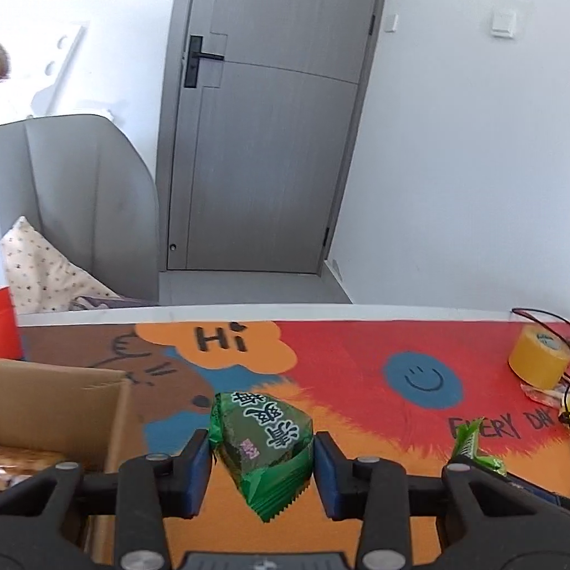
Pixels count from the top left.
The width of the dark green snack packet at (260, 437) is 0.034m.
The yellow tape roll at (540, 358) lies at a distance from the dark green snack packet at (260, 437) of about 0.444m.
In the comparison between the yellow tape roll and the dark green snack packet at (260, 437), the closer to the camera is the dark green snack packet.
